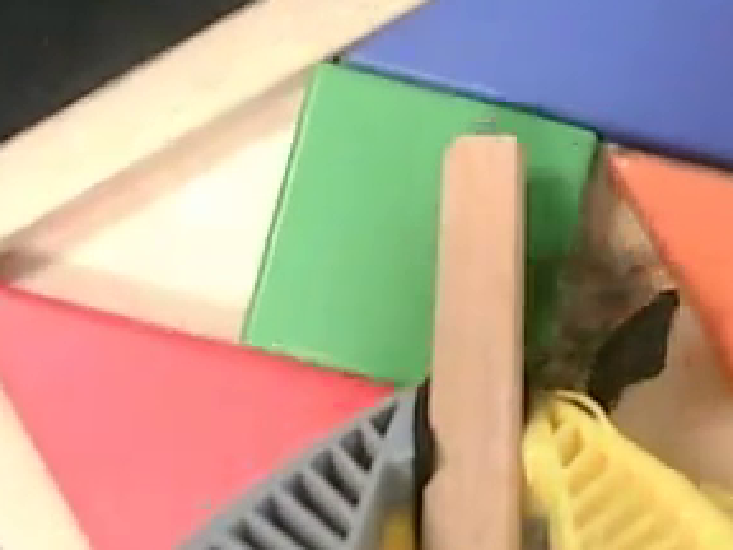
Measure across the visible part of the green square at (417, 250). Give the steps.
Physical size ≈ 3.5 cm
Endpoints: (383, 379), (459, 94)
Apparent size = √((459 − 383)² + (379 − 94)²) = 295 px
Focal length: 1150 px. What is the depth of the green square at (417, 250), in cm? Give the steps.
Distance from the camera = focal length × physical size ÷ apparent size = 1150 × 3.5 ÷ 295 = 13.6 cm
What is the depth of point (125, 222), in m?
0.14
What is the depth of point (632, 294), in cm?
14.4
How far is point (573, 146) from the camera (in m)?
0.14
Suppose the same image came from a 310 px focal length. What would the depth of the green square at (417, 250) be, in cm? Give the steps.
Distance from the camera = focal length × physical size ÷ apparent size = 310 × 3.5 ÷ 295 = 3.7 cm
